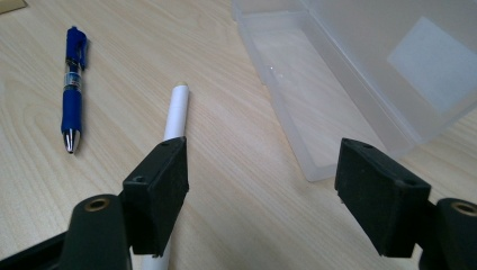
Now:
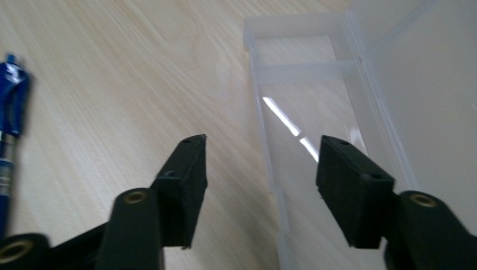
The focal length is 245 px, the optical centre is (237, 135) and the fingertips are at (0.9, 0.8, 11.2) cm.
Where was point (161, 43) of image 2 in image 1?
[175, 20]
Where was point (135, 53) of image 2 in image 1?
[158, 26]
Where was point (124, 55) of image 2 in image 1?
[151, 27]
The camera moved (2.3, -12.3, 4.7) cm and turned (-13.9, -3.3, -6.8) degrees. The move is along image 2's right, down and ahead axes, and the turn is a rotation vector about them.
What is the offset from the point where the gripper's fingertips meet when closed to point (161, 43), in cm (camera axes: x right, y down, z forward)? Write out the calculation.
Match in image 1: (175, 20)
Lens distortion: small
Without the rotation = (175, 20) rotated by (13.9, 3.3, 6.8) degrees = (201, -69)
Shift in y = -69 - 43 = -112 px
Pixels from centre = -69 - 135 = -204 px
Depth = (focal length · move down - pixels from centre · move ahead) / shift = (245 · (-12.3) - (-204) · 4.7) / (-112) = (-3013.5 - (-958.8)) / (-112) = -2054.7 / (-112) = 18.3 cm
Right of the camera = (x - centre x) · depth / focal length = (161 - 237) · 18.3 / 245 = -5.7 cm
Down from the camera = (y - centre y) · depth / focal length = (43 - 135) · 18.3 / 245 = -6.9 cm
Offset = (right, down, depth) - fingertips = (-5.7, -6.9, 18.3) - (0.9, 0.8, 11.2) = (-6.6, -7.7, 7.1) cm
Would closing now pinch that exact spot? no
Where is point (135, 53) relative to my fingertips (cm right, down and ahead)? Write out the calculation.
Match in image 1: (158, 26)
Lens distortion: small
Without the rotation = (158, 26) rotated by (13.9, 3.3, 6.8) degrees = (181, -62)
Shift in y = -62 - 53 = -115 px
Pixels from centre = -62 - 135 = -197 px
Depth = (focal length · move down - pixels from centre · move ahead) / shift = (245 · (-12.3) - (-197) · 4.7) / (-115) = (-3013.5 - (-925.9)) / (-115) = -2087.6 / (-115) = 18.2 cm
Right of the camera = (x - centre x) · depth / focal length = (135 - 237) · 18.2 / 245 = -7.6 cm
Down from the camera = (y - centre y) · depth / focal length = (53 - 135) · 18.2 / 245 = -6.1 cm
Offset = (right, down, depth) - fingertips = (-7.6, -6.1, 18.2) - (0.9, 0.8, 11.2) = (-8.5, -6.9, 7.0) cm
Would closing now pinch that exact spot? no
